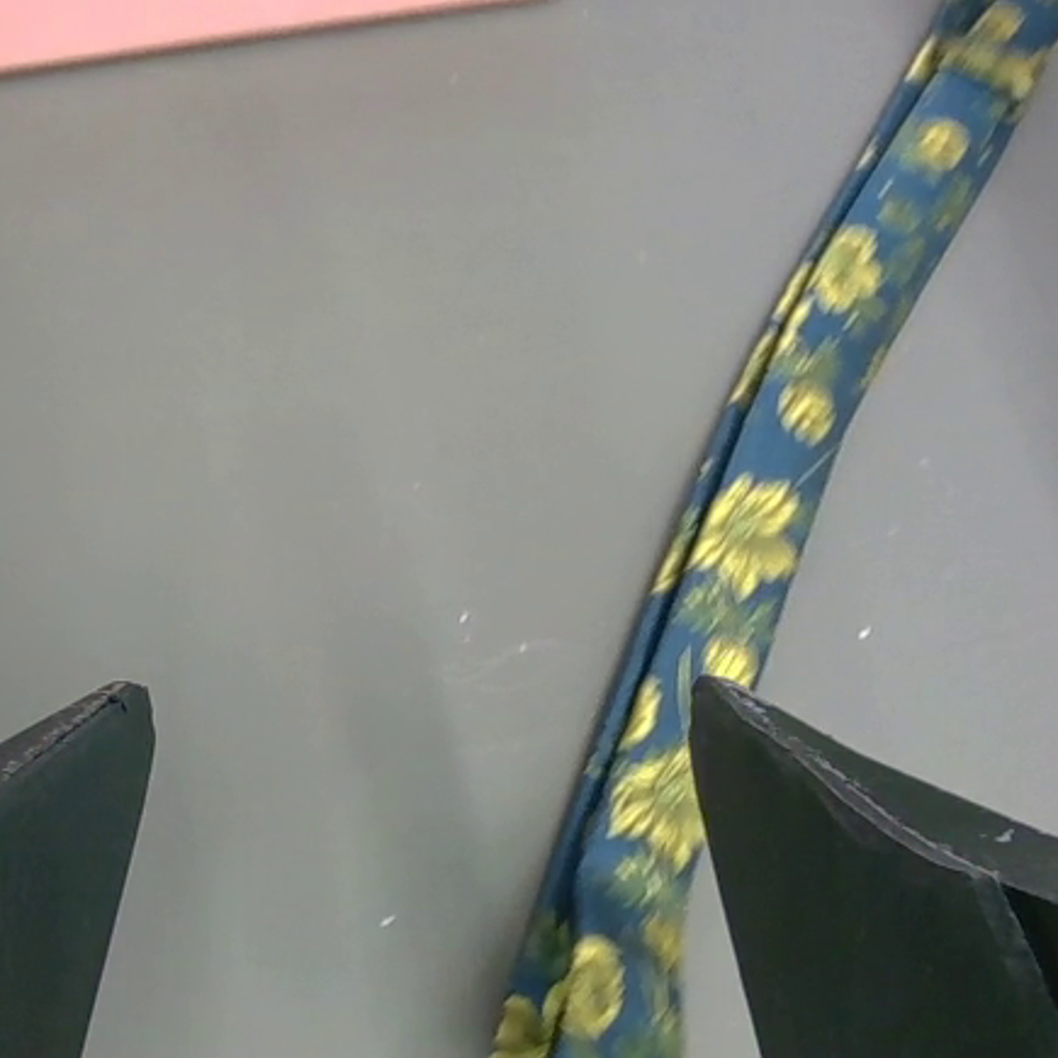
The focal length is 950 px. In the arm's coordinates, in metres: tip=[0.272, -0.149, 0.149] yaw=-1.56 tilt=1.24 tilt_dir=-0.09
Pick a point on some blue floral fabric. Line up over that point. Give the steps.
Blue floral fabric: at (589, 1039)
Spot straight below the gripper: (301, 804)
Error right in the image ≈ 0.072 m
Error up in the image ≈ -0.060 m
Image right, in the arm's axes = (cos(yaw), sin(yaw)) = (cos(-1.56), sin(-1.56)) = (0.011, -1.000)
Image up, in the arm's axes = (-sin(yaw), cos(yaw)) = (1.000, 0.011)
Move = error right × image right + error up × image up = 0.072 × (0.011, -1.000) + (-0.060) × (1.000, 0.011) = (-0.059, -0.073) m
Target = tip + move = (0.272, -0.149) + (-0.059, -0.073) = (0.213, -0.222) m
Length of the move = √((-0.059)² + (-0.073)²) = 0.094 m
Lined up before the move (within 0.02 m)? 0.094 ≥ 0.02, so no
